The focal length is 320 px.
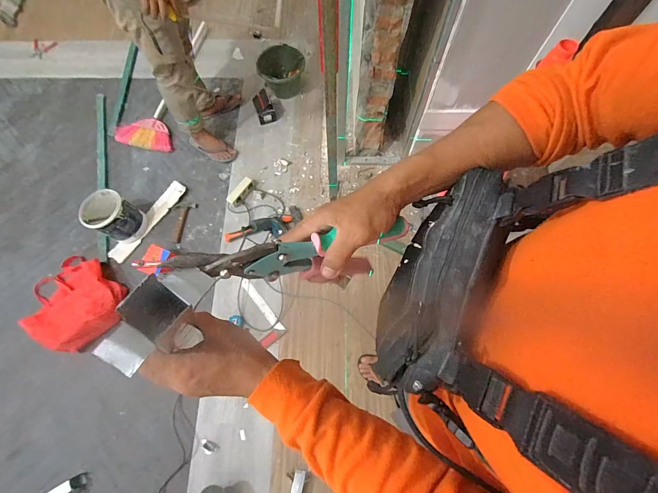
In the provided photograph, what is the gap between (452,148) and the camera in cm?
34.1

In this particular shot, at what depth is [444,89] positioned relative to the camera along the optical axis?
1211 mm

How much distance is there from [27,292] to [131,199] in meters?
0.586

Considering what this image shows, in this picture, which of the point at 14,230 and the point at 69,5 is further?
the point at 69,5

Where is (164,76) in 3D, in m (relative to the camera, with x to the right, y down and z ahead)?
(-0.636, -0.659, 1.245)

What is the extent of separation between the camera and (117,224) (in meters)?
1.374

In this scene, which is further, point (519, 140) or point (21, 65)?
point (21, 65)

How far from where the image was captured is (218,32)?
6.711ft

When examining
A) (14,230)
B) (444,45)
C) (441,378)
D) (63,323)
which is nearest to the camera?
(441,378)

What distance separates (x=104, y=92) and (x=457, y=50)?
6.119 feet

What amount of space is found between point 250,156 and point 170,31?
2.061 ft

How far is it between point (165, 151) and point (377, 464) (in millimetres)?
1748

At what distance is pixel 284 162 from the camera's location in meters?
1.646

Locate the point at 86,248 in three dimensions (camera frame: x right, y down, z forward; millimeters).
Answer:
(-1135, 7, 1508)

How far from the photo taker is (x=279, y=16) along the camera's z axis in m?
2.003

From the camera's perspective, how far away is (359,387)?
1.315m

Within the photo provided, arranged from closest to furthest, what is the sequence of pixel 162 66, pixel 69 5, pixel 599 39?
1. pixel 599 39
2. pixel 162 66
3. pixel 69 5

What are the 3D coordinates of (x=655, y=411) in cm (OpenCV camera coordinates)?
(15.2, 7.7, 15.0)

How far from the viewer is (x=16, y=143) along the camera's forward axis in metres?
1.679

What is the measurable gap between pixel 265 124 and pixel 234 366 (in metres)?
1.602

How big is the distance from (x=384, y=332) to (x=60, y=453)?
5.172ft

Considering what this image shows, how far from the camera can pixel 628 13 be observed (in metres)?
1.052

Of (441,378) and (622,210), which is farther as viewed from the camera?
(441,378)
